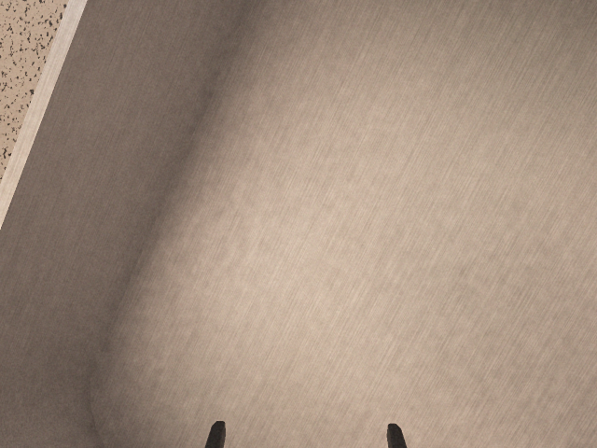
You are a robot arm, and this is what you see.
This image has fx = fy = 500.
Subtracting the depth of the spot at x=39, y=196 from that of the bin seen at x=305, y=227 gives 3.2 centimeters.
Subtracting the depth of the spot at x=462, y=129 from that of the spot at x=205, y=433 gives 3.2 centimeters.
Subtracting the depth of the spot at x=38, y=85 from that of the spot at x=151, y=293 gives 6.6 centimeters.
Along the camera's viewing axis, the spot at x=500, y=411 is 15.3 centimeters out.
The camera's distance to the spot at x=594, y=133 comes out to 14.5 centimeters.
The actual distance between the spot at x=39, y=196 and the bin seen at x=305, y=227 is close to 8.5 centimeters.
